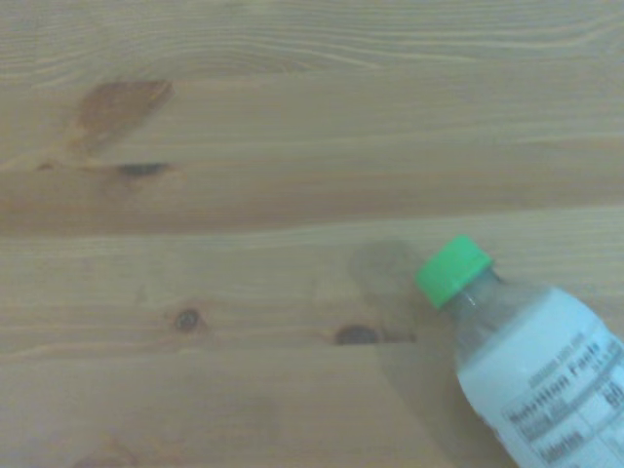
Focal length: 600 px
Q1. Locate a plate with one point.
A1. I don't see a plate.

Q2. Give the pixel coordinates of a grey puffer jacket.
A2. This image doesn't seem to have a grey puffer jacket in it.

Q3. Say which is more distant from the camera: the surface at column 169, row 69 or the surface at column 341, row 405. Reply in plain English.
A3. The surface at column 169, row 69 sits farther back.

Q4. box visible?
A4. No

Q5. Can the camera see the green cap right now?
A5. Yes

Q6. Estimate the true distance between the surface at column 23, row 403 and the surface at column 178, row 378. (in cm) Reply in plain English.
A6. About 7.1 centimetres apart.

